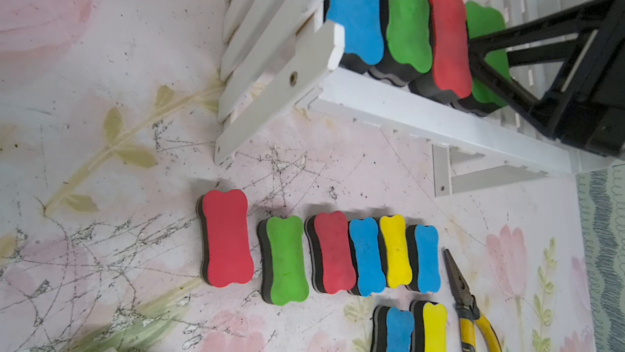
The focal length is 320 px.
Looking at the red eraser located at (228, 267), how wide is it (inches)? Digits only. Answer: 1.3
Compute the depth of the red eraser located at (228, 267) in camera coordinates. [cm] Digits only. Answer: 25.1
